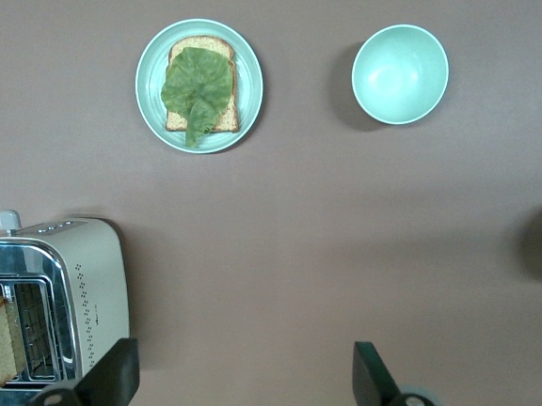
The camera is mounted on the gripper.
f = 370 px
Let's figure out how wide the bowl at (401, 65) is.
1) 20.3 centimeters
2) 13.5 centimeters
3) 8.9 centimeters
2
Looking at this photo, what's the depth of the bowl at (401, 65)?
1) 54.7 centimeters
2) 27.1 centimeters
1
